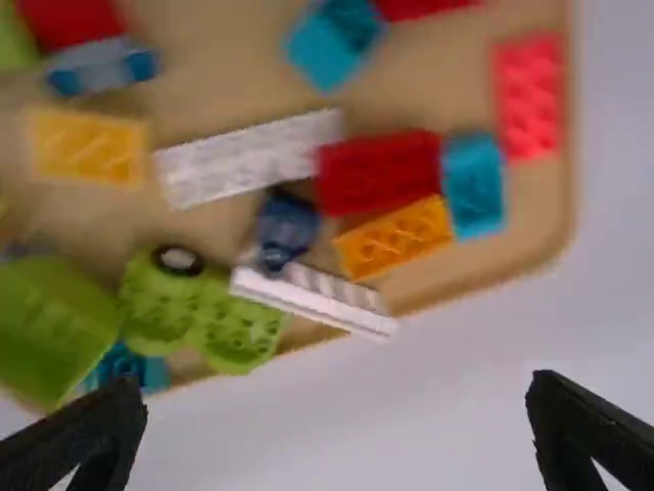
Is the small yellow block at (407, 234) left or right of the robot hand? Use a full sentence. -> To grasp the small yellow block at (407, 234), the jaws have to slide right.
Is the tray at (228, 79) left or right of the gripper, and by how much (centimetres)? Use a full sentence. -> The lateral shift required before the jaws line up with the tray at (228, 79) is 5.5 cm to the left.
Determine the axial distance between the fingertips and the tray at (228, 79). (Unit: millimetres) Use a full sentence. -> The approach depth from the fingertips to the tray at (228, 79) is about 150 mm.
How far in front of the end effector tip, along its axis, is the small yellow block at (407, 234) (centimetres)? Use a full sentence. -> Projected onto the approach axis, the distance from the fingertips to the small yellow block at (407, 234) comes to 13.8 cm.
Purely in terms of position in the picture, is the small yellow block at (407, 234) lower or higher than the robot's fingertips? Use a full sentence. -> In the picture, the small yellow block at (407, 234) appears higher than the robot's fingertips.
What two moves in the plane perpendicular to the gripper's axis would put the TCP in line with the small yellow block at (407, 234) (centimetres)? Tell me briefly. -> It's 4.0 cm to the right and 2.0 cm down.
